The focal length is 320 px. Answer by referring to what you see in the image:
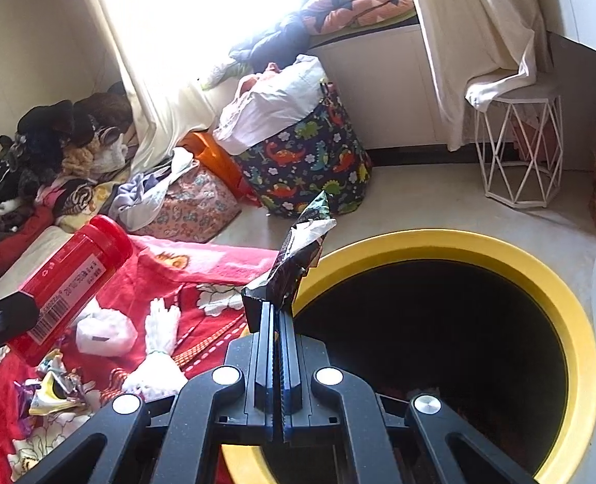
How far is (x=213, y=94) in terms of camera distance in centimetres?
163.4

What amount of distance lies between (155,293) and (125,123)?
5.521ft

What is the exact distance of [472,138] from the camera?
1.06 metres

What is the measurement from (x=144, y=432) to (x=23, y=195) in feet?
6.25

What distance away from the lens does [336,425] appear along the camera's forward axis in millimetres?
67

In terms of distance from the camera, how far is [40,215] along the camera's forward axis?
132.0 cm

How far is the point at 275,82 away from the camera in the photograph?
1065 millimetres

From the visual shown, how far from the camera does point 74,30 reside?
5.586ft

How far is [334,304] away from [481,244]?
0.476 ft

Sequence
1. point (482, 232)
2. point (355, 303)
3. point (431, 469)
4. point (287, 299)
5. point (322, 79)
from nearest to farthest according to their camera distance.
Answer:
point (431, 469) → point (287, 299) → point (355, 303) → point (482, 232) → point (322, 79)

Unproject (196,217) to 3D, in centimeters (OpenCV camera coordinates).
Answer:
(-48.2, -11.6, 145.6)

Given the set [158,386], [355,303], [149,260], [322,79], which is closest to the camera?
[158,386]

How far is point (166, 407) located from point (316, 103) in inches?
45.30

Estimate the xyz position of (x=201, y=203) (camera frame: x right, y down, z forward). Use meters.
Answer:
(-0.464, -0.187, 1.469)

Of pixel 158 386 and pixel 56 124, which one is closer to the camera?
pixel 158 386

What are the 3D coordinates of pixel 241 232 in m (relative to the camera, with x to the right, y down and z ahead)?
(-0.269, -0.045, 1.495)

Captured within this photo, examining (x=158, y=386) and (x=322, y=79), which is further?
(x=322, y=79)

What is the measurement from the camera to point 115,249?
0.15 meters

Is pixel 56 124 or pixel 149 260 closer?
pixel 149 260

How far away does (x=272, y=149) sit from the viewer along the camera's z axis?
112.6 cm

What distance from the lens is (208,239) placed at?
1.52 metres

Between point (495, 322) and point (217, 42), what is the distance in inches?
78.92

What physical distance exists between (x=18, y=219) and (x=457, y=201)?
2129 mm
